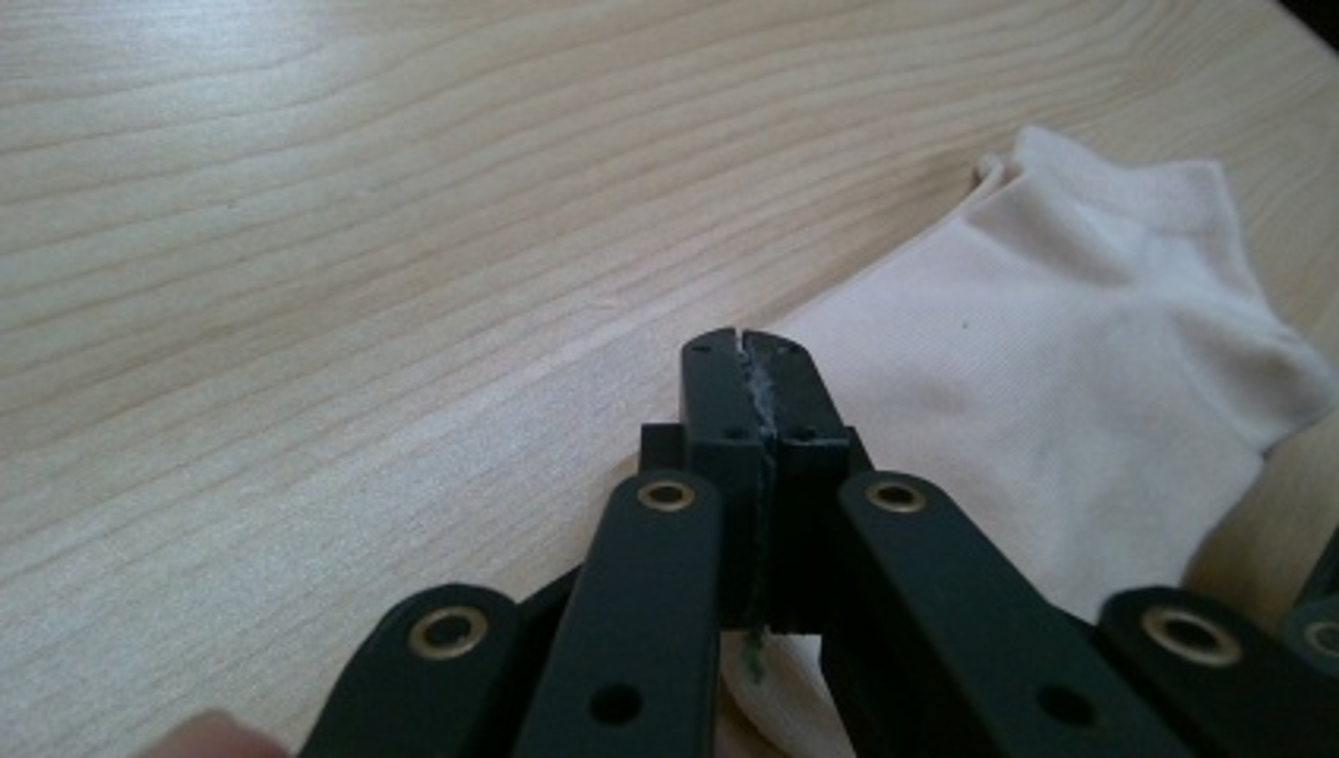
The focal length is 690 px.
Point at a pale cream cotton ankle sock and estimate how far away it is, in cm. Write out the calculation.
Pixel: (1065, 371)
Edges: (961, 209), (1212, 522)
Size in pixels = sqrt((1212 - 961)^2 + (522 - 209)^2) = 401 px
True size ≈ 8.3 cm
Depth = focal length * true size / size in pixels = 690 * 8.3 / 401 = 14.3 cm
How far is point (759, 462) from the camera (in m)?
0.08
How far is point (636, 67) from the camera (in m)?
0.16
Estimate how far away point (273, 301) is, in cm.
10.2
